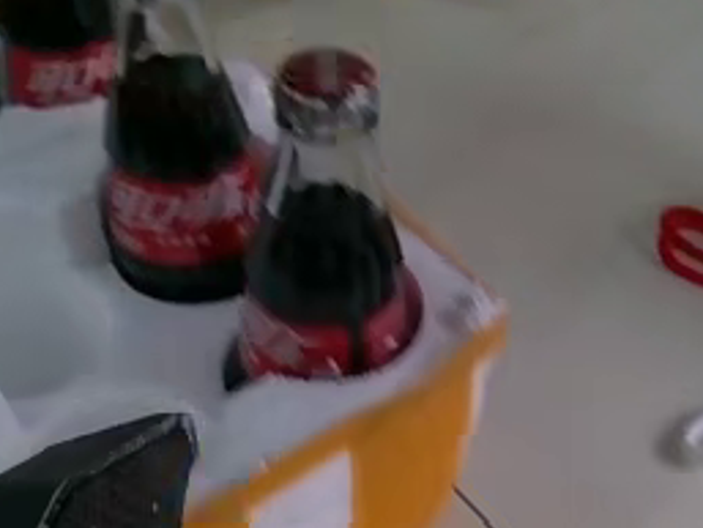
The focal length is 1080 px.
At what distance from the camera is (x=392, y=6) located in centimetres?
65.2

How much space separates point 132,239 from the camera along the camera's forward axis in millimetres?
365

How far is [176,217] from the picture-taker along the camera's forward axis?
0.355m

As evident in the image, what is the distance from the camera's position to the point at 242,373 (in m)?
0.347

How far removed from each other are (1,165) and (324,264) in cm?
15.1

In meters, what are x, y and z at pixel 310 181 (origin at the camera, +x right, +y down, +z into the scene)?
(-0.010, -0.021, 0.289)

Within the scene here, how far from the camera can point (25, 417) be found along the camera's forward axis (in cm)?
33.1

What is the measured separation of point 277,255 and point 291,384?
0.123 ft

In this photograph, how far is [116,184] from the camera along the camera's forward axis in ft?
1.180

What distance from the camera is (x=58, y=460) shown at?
0.272ft

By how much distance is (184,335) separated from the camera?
0.365 meters

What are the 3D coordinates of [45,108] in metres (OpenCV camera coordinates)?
(-0.112, -0.056, 0.411)

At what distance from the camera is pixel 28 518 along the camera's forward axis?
72 mm

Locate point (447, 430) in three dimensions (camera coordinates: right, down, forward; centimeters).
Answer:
(3.1, 5.3, 33.7)

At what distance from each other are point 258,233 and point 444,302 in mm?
61

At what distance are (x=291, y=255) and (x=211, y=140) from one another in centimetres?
6.7
